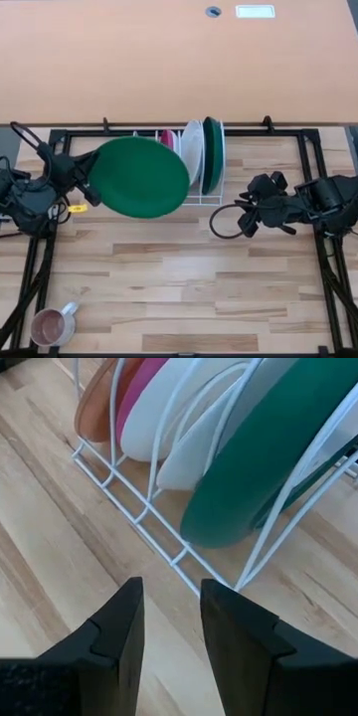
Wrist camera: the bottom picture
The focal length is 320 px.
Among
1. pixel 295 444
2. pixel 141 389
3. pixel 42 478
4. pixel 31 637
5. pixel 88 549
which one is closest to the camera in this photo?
pixel 295 444

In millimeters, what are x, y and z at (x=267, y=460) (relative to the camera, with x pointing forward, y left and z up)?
(203, -53, 46)

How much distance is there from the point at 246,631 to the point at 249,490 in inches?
6.42

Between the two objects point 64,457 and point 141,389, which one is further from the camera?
point 64,457

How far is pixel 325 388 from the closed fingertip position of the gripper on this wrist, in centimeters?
14.4

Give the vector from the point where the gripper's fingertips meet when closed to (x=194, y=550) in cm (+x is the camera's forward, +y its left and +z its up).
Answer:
(23.6, -1.6, 0.4)

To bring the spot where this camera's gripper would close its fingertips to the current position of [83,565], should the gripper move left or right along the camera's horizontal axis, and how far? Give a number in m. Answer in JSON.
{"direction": "left", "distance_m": 0.112}

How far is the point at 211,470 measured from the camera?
0.212 meters

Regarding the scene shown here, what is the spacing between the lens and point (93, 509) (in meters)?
0.409

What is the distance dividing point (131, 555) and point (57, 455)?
7.87 inches

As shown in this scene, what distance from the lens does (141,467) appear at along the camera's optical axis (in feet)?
1.422

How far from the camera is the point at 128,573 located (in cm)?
36.8

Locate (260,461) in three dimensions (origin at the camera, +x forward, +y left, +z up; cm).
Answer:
(20.4, -4.9, 4.6)

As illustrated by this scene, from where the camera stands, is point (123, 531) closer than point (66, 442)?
Yes

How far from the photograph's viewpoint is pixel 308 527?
0.399 m

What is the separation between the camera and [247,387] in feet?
0.693

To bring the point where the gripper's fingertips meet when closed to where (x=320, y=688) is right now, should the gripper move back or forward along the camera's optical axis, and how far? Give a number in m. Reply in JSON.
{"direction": "back", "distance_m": 0.061}

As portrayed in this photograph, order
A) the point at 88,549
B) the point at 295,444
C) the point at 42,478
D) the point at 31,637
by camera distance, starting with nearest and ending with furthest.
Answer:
1. the point at 295,444
2. the point at 31,637
3. the point at 88,549
4. the point at 42,478

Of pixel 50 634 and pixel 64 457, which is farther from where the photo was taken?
pixel 64 457

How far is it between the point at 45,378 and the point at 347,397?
0.520 meters

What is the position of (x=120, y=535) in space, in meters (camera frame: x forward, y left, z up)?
(0.391, 0.072, 0.002)

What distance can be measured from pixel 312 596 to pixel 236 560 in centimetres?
8.7

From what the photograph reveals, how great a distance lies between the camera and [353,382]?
181 millimetres

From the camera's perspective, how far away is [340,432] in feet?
0.655

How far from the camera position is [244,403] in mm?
217

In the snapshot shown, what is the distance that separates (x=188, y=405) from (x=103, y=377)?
9.3 cm

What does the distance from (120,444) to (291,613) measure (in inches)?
10.08
